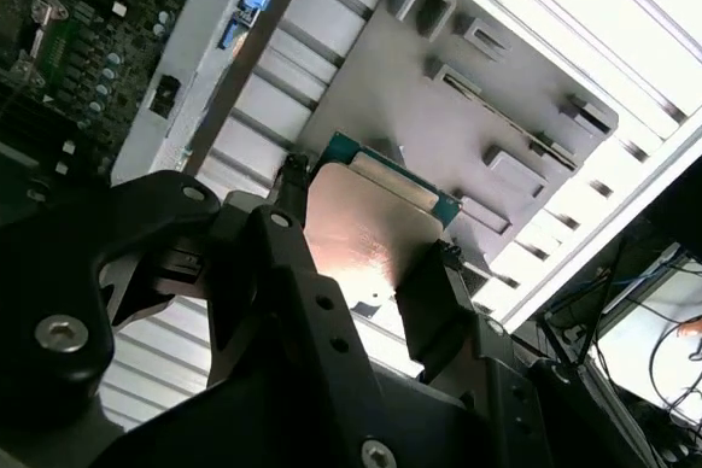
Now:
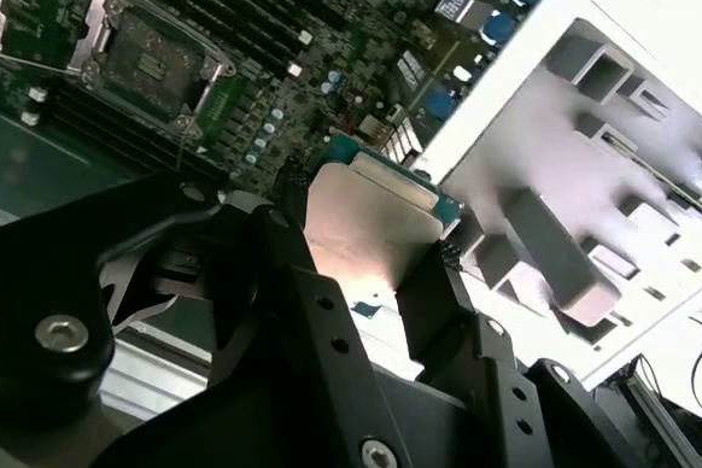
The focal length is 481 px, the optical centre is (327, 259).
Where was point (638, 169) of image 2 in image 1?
[491, 115]
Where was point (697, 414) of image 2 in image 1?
[658, 405]
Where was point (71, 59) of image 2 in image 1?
out of view
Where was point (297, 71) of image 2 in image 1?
[122, 10]
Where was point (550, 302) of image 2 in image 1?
hidden
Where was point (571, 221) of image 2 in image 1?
[436, 173]
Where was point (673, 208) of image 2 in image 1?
[535, 157]
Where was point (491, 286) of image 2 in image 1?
hidden
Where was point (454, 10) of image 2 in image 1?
out of view
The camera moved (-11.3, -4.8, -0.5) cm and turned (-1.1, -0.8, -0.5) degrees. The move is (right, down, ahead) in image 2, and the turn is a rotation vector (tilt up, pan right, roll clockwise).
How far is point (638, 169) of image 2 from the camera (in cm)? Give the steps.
In image 1: (491, 115)
Lens distortion: small
With the camera's turn undone = (491, 115) rotated by (1.1, 0.8, 0.5) degrees = (501, 106)
Shift in x = 501 - 638 = -137 px
Pixels from centre = 501 - 327 = 174 px
Depth = (focal length * move right - pixels from centre * move ahead) / shift = (481 * (-11.3) - 174 * (-0.5)) / (-137) = (-5435.3 - (-87)) / (-137) = -5348.3 / (-137) = 39.0 cm
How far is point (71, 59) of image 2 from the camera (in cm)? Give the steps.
In image 1: out of view, so can't triangulate
Estimated depth ~ 32.6 cm
